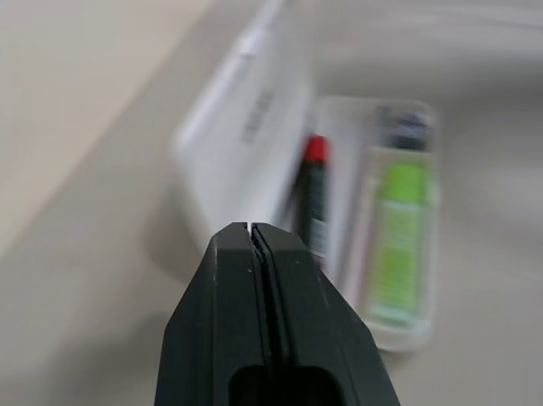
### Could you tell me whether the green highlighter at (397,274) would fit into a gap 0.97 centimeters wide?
No

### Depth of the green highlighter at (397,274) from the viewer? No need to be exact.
Roughly 21 centimeters

